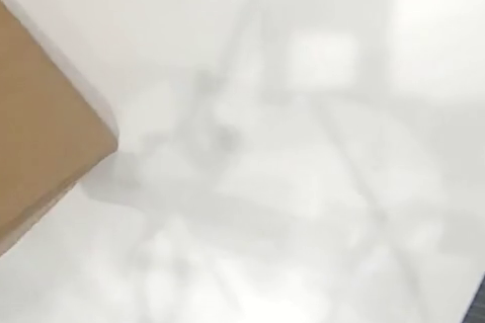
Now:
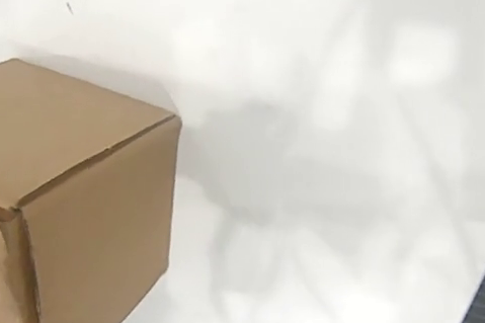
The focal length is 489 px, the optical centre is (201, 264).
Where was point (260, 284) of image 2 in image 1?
[172, 265]
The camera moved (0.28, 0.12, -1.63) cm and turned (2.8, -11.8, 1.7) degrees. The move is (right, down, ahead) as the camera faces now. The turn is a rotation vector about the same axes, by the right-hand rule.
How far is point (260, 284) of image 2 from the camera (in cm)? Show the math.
In image 1: (172, 265)
Lens distortion: small
With the camera's turn undone = (172, 265) rotated by (-2.8, 11.8, -1.7) degrees = (274, 288)
Shift in x = 274 - 260 = 14 px
Pixels from centre = 274 - 201 = 73 px
Depth = (focal length · move right - pixels from centre · move ahead) / shift = (489 · 0.28 - 73 · (-1.63)) / 14 = (136.92 - (-118.99)) / 14 = 255.91 / 14 = 18.3 cm
